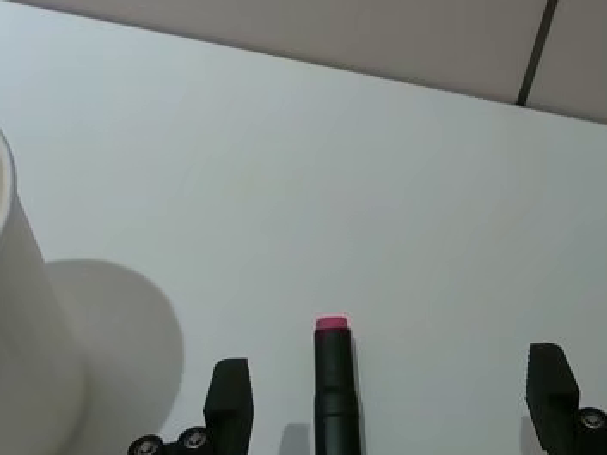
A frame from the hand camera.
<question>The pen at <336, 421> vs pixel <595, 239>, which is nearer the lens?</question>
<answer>The pen at <336, 421>.</answer>
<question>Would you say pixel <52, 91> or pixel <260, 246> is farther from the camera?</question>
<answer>Pixel <52, 91>.</answer>
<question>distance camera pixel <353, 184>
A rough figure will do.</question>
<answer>305 mm.</answer>
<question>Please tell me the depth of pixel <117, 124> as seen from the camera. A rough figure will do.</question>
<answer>330 mm.</answer>
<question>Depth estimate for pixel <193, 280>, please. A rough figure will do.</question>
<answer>284 mm.</answer>
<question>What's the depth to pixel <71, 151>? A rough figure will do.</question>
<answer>323 mm.</answer>
